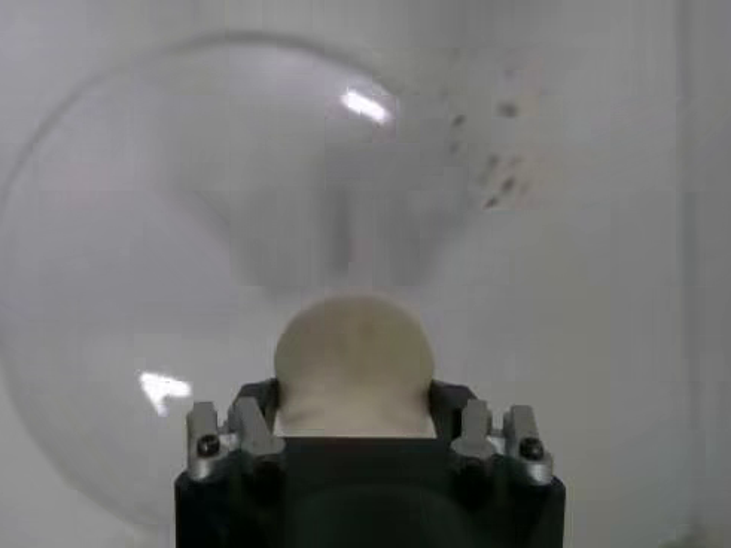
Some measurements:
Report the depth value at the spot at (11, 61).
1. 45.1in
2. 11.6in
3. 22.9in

2.

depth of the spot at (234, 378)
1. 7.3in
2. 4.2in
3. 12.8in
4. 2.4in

3.

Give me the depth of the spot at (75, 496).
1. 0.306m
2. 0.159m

1.

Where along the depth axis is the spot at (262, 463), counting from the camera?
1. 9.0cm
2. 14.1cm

2.

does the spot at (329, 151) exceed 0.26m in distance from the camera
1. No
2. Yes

2.

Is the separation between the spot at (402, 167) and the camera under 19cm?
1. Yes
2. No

2.

